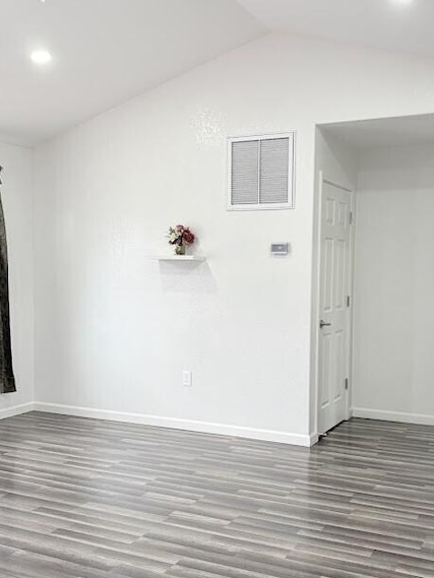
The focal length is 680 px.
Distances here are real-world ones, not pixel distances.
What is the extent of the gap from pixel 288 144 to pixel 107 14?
65.0 inches

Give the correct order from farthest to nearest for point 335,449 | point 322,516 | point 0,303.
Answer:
point 0,303 → point 335,449 → point 322,516

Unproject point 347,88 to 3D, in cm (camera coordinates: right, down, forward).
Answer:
(98, -150, 513)

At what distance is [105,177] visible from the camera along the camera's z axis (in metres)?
6.23

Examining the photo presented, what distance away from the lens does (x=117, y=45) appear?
5019 millimetres

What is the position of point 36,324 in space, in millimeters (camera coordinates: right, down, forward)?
(-1773, 352, 6695)

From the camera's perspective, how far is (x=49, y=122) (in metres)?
6.12

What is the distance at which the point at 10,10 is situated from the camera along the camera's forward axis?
4.28 meters

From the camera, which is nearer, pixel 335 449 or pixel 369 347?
pixel 335 449

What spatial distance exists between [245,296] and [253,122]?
55.3 inches

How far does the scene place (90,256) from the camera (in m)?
6.34

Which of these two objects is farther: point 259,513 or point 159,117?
point 159,117

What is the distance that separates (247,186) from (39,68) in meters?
1.80

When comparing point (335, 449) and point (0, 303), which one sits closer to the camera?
point (335, 449)

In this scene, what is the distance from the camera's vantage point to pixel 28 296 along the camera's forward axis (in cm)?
666

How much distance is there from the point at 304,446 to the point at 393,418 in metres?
1.36

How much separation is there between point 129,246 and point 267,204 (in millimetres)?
1395

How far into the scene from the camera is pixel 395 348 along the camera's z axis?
20.6 feet

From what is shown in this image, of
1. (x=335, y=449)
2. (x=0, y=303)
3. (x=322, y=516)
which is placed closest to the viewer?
(x=322, y=516)

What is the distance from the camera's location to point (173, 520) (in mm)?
3741

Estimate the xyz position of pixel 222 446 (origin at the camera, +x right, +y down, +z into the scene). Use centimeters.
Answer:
(4, 124, 528)

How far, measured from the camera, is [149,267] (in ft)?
19.8

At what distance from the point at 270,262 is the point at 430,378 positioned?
193 centimetres
